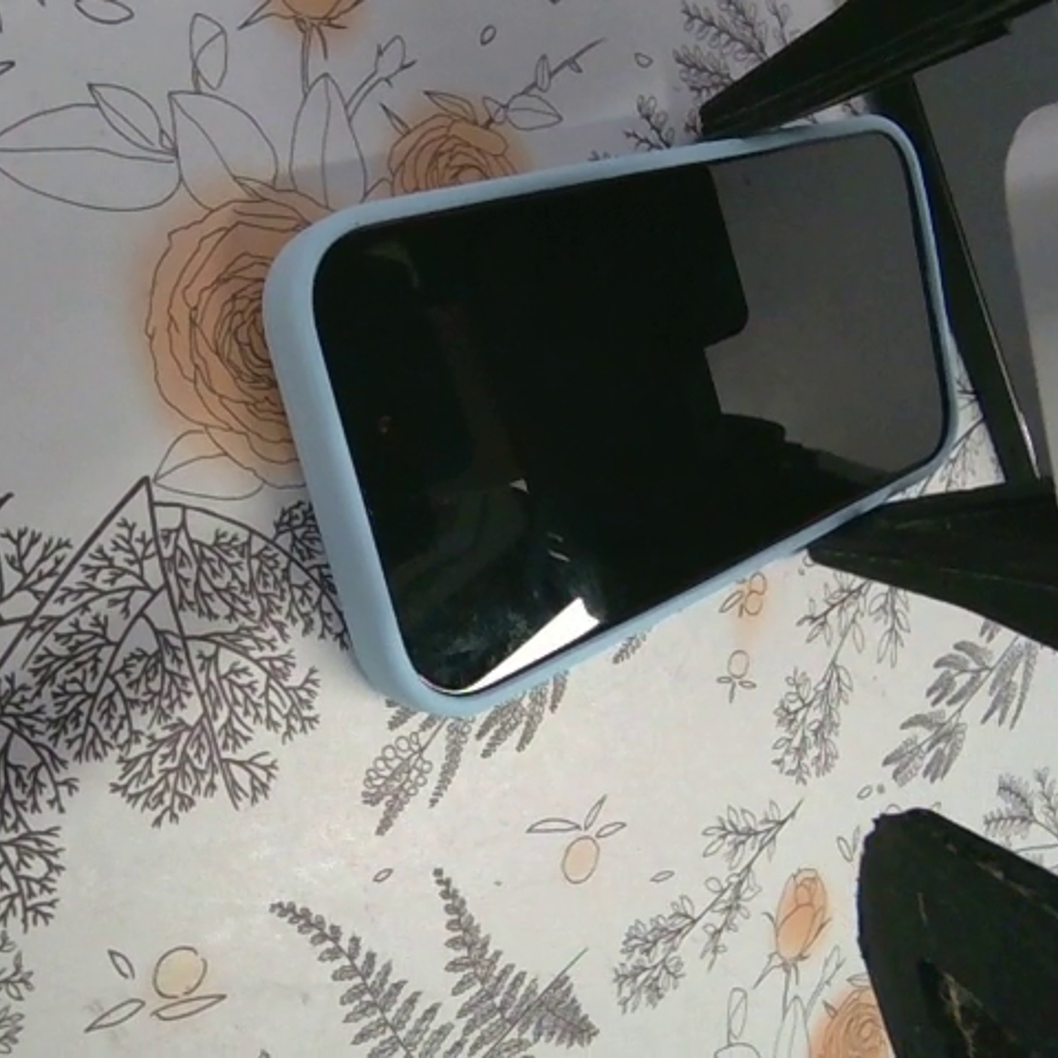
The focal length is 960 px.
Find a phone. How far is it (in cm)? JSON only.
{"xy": [609, 353], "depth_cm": 15.6}
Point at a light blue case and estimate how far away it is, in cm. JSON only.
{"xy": [382, 660], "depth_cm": 13.7}
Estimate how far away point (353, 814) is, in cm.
14.5
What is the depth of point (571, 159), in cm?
16.7
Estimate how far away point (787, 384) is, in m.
0.177
